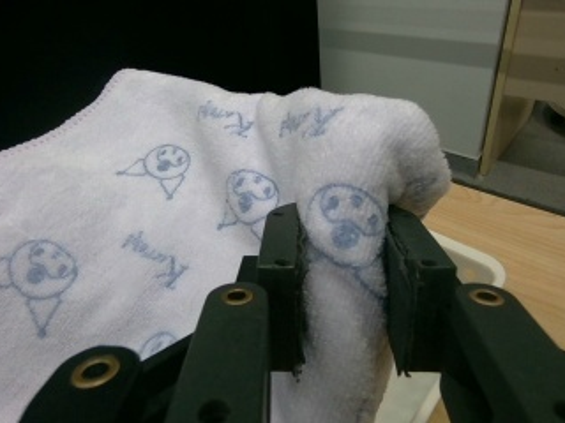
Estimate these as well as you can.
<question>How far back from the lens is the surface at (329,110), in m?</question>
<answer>Maybe 0.096 metres.</answer>
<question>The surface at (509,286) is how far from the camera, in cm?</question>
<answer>Somewhere near 32.2 centimetres.</answer>
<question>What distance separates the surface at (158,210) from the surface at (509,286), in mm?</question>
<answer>Best guess: 315 millimetres.</answer>
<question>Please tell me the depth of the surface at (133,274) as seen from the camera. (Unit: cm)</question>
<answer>About 10.6 centimetres.</answer>
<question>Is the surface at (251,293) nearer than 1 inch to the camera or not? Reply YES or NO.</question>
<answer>NO.</answer>
